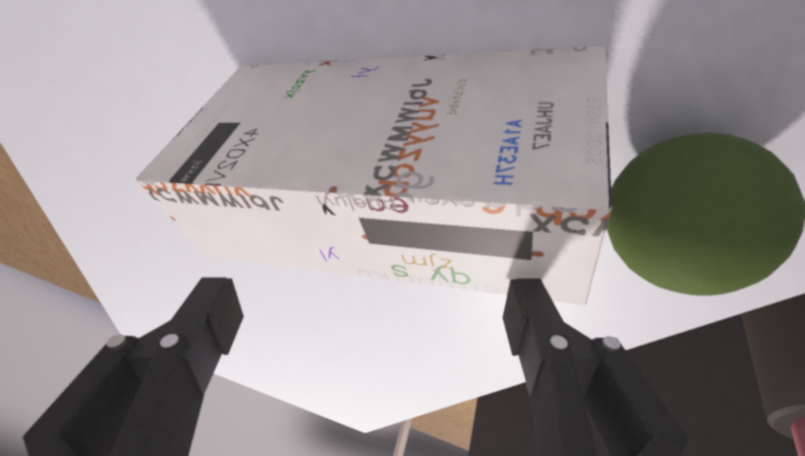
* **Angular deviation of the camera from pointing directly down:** 54 degrees
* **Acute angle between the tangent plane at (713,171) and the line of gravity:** 13 degrees
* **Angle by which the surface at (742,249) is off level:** 30 degrees
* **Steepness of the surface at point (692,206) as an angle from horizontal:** 51 degrees
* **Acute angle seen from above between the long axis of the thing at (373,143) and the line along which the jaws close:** 12 degrees
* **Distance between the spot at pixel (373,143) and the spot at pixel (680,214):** 11cm
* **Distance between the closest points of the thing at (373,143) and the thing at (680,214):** 1cm
